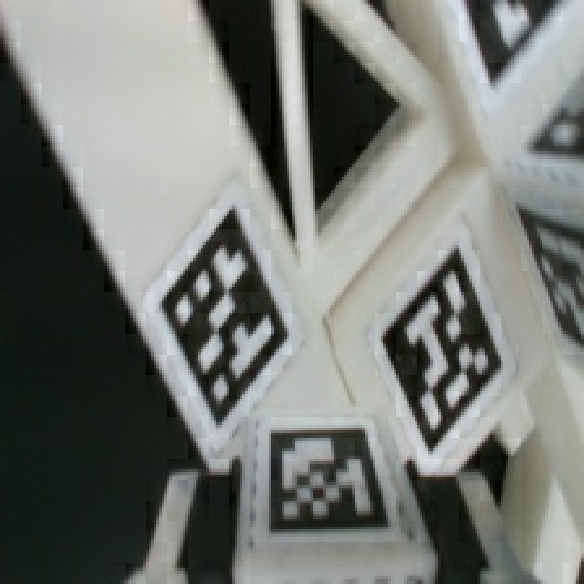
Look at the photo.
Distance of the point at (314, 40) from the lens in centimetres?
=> 16.4 centimetres
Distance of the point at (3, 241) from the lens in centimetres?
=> 16.7 centimetres
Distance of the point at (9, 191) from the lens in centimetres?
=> 16.5 centimetres
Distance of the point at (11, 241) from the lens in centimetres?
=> 16.8 centimetres
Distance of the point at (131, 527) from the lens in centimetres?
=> 18.5 centimetres
